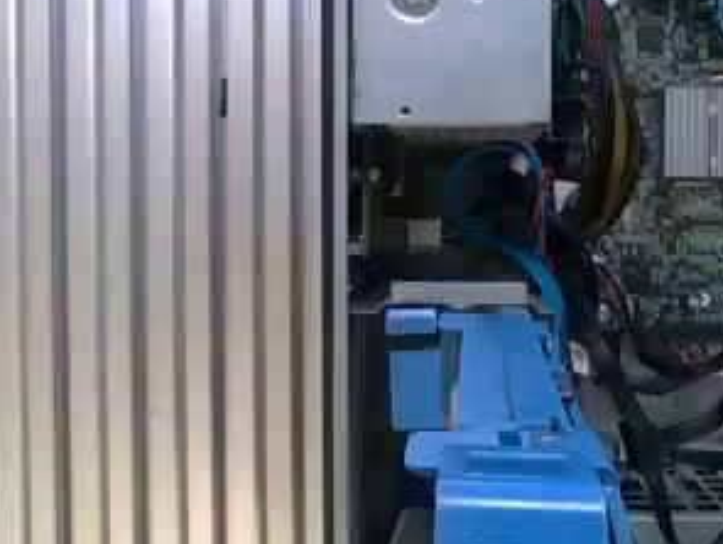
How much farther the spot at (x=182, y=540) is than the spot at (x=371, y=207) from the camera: 158 mm.
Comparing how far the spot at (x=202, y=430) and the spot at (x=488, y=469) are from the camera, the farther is the spot at (x=202, y=430).
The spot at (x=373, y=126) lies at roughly 308 mm from the camera.
